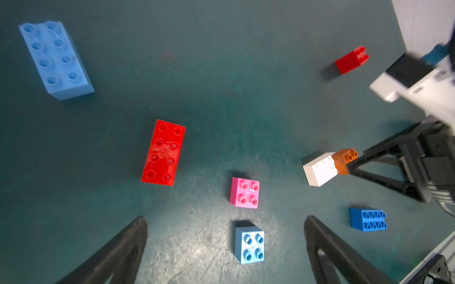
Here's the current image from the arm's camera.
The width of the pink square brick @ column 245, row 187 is 3.4cm.
